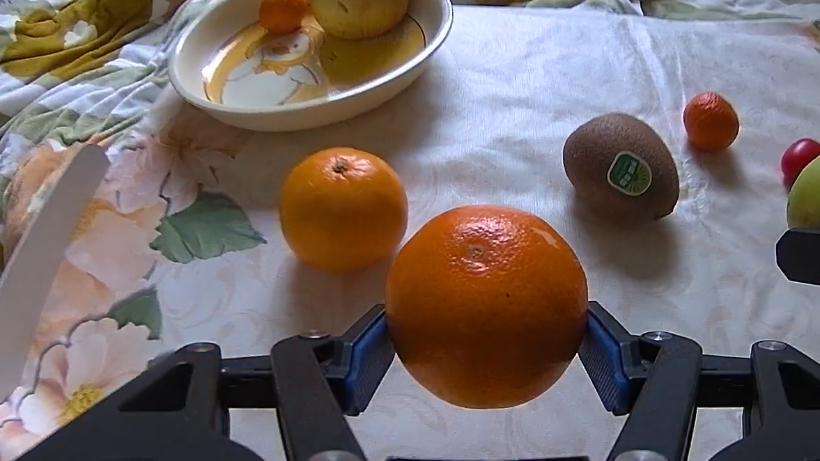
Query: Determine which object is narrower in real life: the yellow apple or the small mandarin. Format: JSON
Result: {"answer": "small mandarin"}
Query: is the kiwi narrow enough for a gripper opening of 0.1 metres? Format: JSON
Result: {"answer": true}
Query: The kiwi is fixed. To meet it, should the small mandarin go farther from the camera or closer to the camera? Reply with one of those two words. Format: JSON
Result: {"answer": "closer"}
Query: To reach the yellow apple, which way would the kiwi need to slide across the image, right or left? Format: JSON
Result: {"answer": "left"}
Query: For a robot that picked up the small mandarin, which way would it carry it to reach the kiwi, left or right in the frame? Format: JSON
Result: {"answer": "right"}
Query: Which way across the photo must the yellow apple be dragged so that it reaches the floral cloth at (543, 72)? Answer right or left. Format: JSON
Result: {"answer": "right"}
